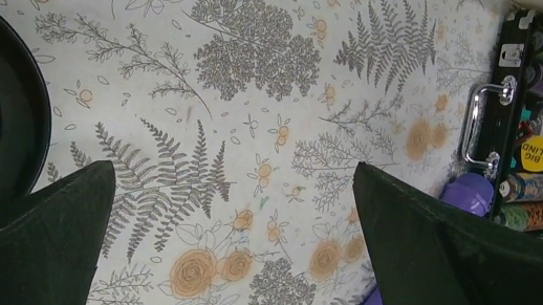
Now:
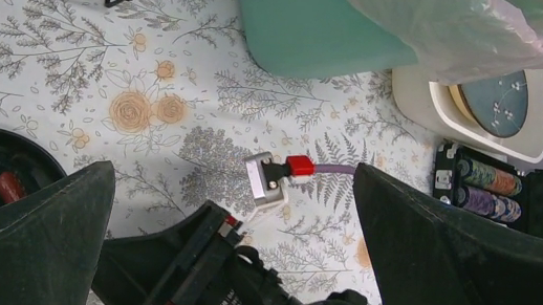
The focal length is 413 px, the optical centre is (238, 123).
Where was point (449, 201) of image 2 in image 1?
[515, 83]
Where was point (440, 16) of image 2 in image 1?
out of view
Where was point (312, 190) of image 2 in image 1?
[362, 67]
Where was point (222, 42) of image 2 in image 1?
out of view
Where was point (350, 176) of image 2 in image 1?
[406, 50]
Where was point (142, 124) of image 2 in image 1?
out of view
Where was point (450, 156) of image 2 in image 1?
[523, 26]
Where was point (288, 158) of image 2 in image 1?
moved
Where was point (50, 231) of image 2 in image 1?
on the gripper
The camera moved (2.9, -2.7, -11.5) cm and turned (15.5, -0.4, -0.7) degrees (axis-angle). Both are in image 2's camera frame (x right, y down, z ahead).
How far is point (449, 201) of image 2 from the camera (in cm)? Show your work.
Same point in image 1: (515, 83)
Lens distortion: small
Without the rotation = (515, 83) rotated by (-15.5, 0.4, 0.7) degrees = (522, 199)
Parallax in x = 522 - 449 = 73 px
Pixels from centre = 522 - 238 = 284 px
Depth = (focal length * move right - pixels from centre * move ahead) / parallax = (413 * 2.9 - 284 * (-11.5)) / 73 = (1197.7 - (-3266)) / 73 = 4463.7 / 73 = 61.1 cm
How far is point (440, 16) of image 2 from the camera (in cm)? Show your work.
Same point in image 1: out of view, so can't triangulate
Estimated depth: about 25.7 cm
